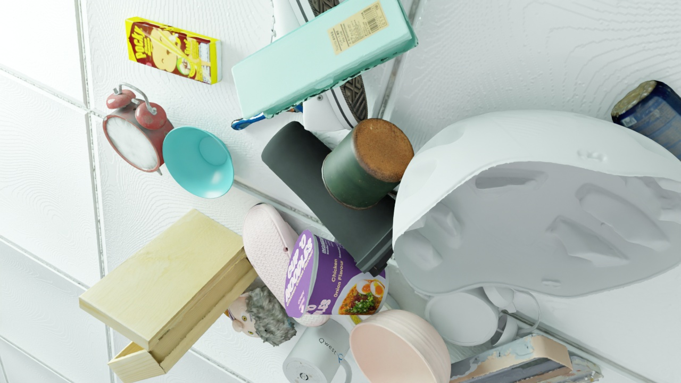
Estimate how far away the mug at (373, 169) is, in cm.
57.2
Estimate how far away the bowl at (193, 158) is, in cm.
74.8
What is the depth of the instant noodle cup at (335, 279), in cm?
69.2
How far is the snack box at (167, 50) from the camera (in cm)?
69.3
